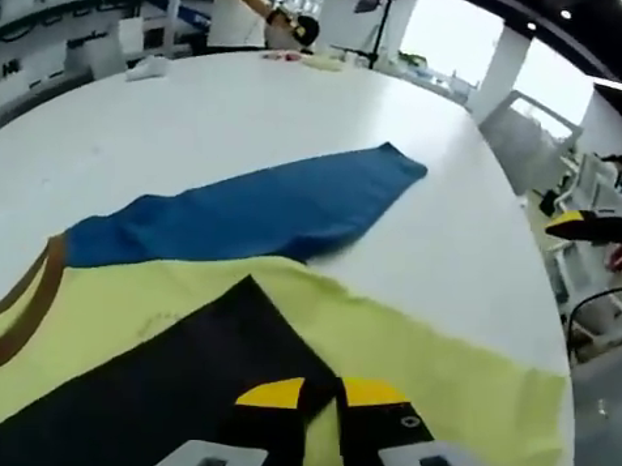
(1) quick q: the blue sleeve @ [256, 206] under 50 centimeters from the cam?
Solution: yes
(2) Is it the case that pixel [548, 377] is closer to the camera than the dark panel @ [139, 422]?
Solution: no
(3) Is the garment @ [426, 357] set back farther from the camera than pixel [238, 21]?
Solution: no
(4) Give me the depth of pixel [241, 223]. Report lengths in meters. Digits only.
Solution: 0.213
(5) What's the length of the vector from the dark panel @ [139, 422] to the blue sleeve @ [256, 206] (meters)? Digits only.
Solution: 0.184
